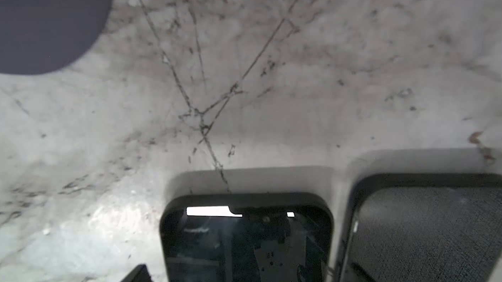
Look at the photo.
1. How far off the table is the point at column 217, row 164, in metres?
approximately 0.00 m
